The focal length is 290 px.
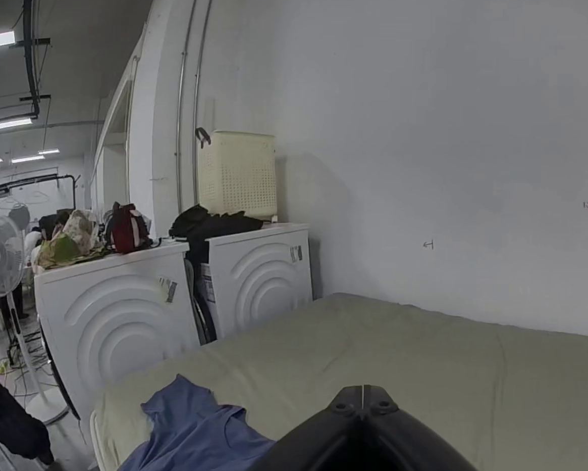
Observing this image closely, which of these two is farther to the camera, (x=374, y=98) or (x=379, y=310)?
(x=374, y=98)

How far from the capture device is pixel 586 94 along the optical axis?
56.0cm

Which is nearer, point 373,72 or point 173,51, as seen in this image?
point 373,72

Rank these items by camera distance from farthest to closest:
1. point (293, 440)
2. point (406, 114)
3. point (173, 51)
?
point (173, 51) → point (406, 114) → point (293, 440)

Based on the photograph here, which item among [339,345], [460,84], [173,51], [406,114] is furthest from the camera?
[173,51]

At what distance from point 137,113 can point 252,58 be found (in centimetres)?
95.3

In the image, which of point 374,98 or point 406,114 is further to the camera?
point 374,98

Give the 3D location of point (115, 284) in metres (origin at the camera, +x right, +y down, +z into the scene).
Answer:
(-0.590, 0.138, 0.830)

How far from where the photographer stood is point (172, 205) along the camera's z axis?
183.1 cm

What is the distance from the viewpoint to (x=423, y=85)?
3.439ft

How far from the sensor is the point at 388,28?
1.131m

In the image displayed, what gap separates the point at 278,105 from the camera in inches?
67.66

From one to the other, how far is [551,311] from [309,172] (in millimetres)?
1355

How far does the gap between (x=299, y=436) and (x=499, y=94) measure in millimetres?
1228

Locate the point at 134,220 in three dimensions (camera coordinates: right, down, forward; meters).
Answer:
(-0.546, -0.062, 0.900)

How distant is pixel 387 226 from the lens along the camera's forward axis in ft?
4.101

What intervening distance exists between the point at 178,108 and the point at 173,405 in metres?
1.819

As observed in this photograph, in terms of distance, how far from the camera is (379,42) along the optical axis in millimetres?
1180

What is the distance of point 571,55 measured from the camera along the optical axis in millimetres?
568

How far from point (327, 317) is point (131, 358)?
0.740m

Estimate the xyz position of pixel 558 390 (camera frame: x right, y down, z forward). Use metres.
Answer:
(0.593, 0.353, 0.388)

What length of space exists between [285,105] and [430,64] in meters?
0.907

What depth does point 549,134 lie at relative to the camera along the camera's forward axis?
696mm
